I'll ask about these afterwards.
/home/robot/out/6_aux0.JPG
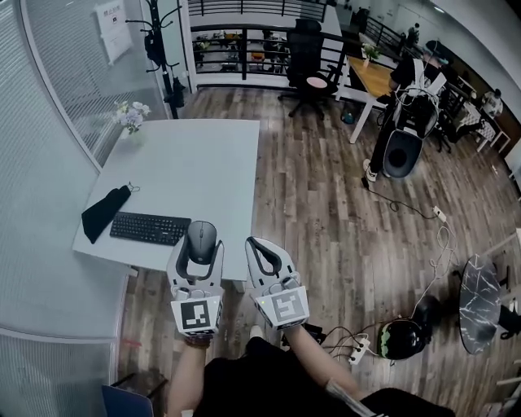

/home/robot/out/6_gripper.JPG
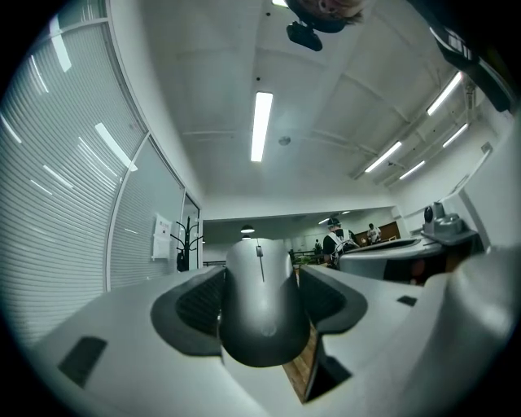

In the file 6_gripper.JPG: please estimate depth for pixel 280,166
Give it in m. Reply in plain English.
The z-distance from the camera to pixel 280,166 is 3.51 meters.
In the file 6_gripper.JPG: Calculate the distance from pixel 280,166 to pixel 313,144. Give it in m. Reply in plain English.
The distance of pixel 280,166 from pixel 313,144 is about 1.14 meters.
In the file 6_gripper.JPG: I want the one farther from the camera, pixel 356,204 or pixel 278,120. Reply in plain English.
Of pixel 356,204 and pixel 278,120, the more remote from the camera is pixel 356,204.
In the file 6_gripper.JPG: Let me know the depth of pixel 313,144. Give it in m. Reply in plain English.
Pixel 313,144 has a depth from the camera of 2.82 meters.
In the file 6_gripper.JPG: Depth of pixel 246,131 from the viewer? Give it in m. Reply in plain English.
By my estimate, pixel 246,131 is 2.35 meters from the camera.
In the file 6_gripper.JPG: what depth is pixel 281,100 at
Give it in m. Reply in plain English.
The distance between the lens and pixel 281,100 is 1.80 meters.
